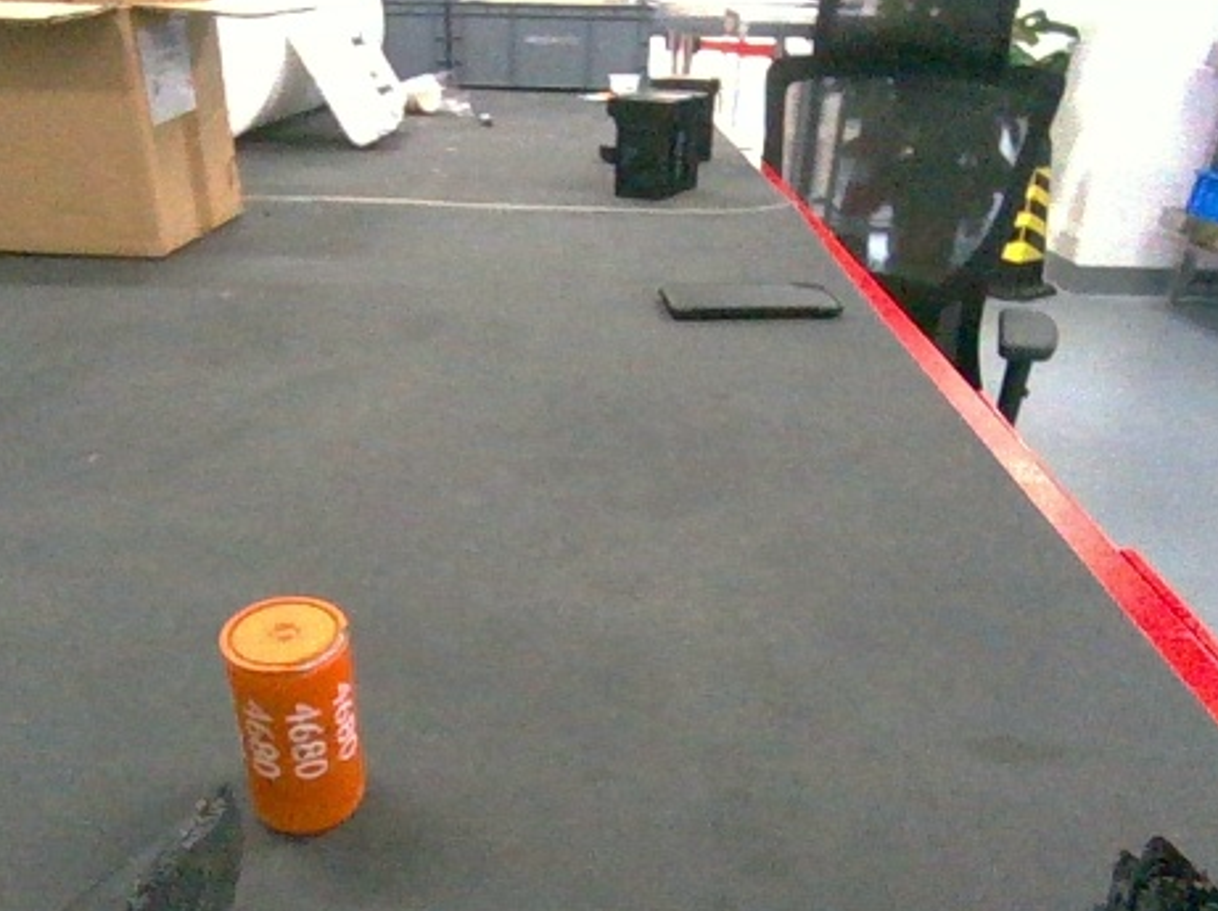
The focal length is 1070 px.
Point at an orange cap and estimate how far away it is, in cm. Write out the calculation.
Location: (294, 714)
Edges: (277, 596), (317, 836)
Apparent size = √((317 - 277)² + (836 - 596)²) = 243 px
Real size ≈ 9.2 cm
Depth = focal length × real size / apparent size = 1070 × 9.2 / 243 = 40.5 cm
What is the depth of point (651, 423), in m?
0.784
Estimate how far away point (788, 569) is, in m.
0.597
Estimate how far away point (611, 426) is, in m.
0.777
